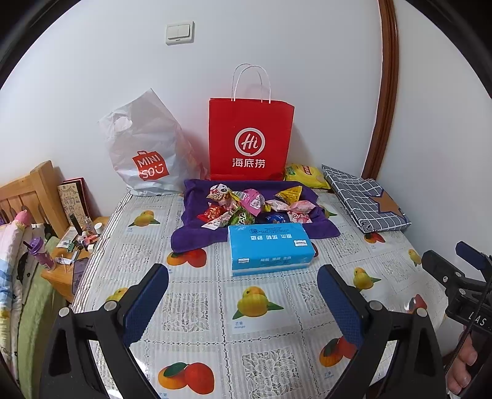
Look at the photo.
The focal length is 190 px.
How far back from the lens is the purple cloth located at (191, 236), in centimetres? approx. 37.5 cm
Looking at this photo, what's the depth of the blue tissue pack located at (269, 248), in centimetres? approx. 32.4 cm
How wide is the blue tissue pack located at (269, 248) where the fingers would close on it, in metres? approx. 0.095 m
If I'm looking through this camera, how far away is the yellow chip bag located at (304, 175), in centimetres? approx. 61.7 cm
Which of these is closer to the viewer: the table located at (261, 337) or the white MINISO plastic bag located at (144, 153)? the table
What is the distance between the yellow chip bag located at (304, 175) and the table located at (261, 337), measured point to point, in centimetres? approx. 52.5 cm
